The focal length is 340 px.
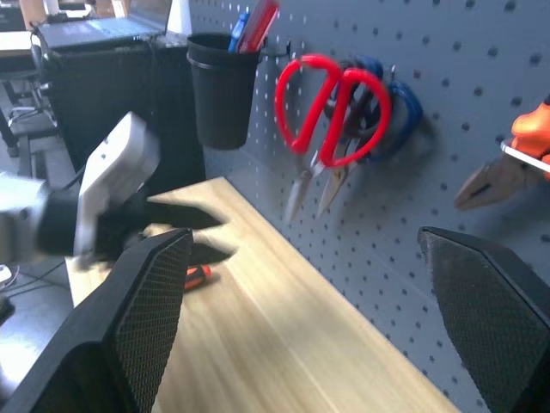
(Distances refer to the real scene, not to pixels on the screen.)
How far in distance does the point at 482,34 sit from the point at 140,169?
0.229 meters

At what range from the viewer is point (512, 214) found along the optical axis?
218mm

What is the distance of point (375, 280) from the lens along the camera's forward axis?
0.362 meters

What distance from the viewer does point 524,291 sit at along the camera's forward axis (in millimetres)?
65

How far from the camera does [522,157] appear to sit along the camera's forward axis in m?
0.181

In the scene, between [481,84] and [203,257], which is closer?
[481,84]

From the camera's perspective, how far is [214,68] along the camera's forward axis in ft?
1.113

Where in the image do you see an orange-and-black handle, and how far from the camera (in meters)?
(196, 275), 0.436 meters

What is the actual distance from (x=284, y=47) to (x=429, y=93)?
0.625 ft

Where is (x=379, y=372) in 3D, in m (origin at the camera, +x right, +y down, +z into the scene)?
(0.112, 0.172, 0.348)

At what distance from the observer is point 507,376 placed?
68mm

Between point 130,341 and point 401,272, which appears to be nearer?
point 130,341

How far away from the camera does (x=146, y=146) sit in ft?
0.728

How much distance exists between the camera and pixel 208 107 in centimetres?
37.1

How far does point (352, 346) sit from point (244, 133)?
10.69 inches

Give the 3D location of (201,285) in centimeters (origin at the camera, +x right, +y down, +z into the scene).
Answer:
(-9.1, 10.2, 44.2)

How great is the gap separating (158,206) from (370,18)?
231mm

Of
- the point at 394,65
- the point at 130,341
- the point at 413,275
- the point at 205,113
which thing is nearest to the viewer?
the point at 130,341
